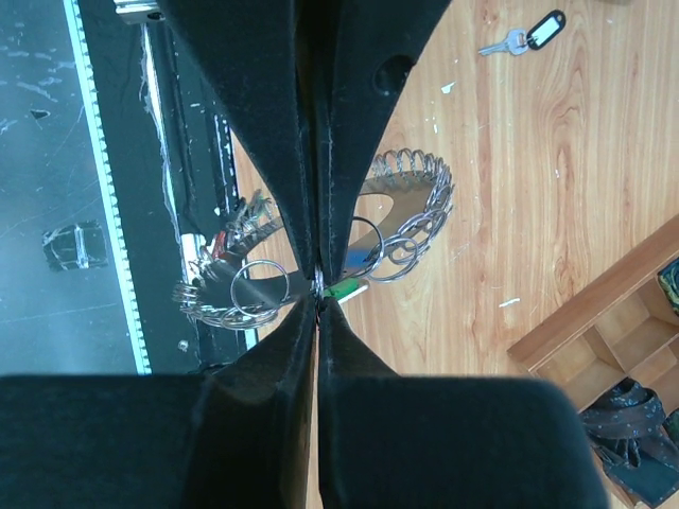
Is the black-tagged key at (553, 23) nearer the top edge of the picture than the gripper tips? Yes.
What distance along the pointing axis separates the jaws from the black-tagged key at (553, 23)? 374 mm more.
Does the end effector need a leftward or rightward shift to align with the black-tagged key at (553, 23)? Right, as far as I can tell.
